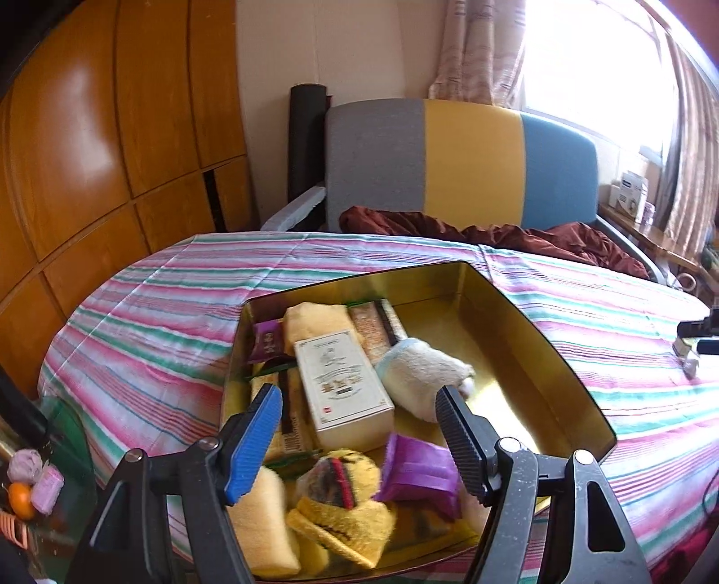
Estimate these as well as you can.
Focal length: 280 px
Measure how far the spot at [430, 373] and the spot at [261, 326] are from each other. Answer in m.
0.176 m

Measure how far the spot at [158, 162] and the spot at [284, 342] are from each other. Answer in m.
0.901 m

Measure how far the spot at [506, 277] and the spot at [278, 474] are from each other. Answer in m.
0.411 m

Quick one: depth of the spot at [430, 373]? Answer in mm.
200 mm

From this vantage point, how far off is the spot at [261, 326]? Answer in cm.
27.7 cm

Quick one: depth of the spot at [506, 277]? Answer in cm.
39.5 cm

